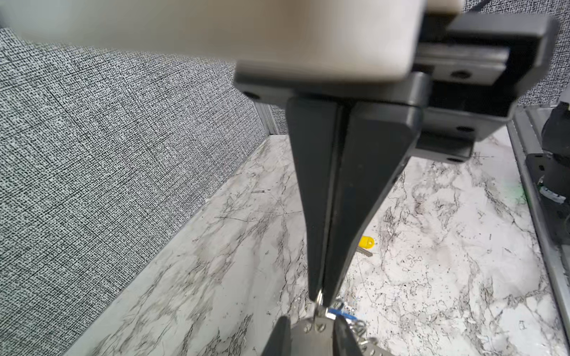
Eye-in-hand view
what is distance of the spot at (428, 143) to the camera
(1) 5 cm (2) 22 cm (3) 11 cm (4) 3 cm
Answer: (3) 11 cm
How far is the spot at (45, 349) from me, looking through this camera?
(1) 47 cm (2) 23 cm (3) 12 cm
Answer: (1) 47 cm
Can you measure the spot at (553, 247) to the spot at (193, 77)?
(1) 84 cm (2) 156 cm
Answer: (1) 84 cm
